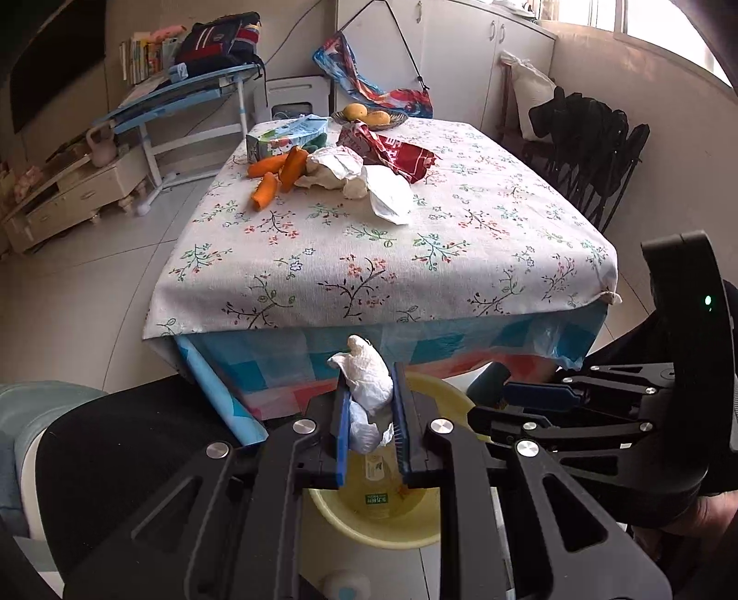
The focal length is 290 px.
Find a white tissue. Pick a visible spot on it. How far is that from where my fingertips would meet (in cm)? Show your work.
Where the fingertips would meet: pixel (366, 374), depth ≈ 13.1 cm
White tissue: pixel (362, 365), depth ≈ 10.2 cm
Forward = object depth - fingertip depth = 10.2 - 13.1 = -2.9 cm
Right of the fingertips ≈ -0.1 cm
Down from the fingertips ≈ -1.1 cm
Total distance = sqrt(forward^2 + right^2 + down^2) = sqrt((-2.9)^2 + (-0.1)^2 + (-1.1)^2) = 3.1 cm
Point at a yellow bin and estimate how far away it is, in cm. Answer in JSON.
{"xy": [416, 528], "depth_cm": 27.6}
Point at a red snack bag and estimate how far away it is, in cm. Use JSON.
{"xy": [406, 159], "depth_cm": 32.8}
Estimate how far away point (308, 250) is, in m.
0.217
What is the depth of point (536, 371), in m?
0.374
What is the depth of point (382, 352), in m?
0.287
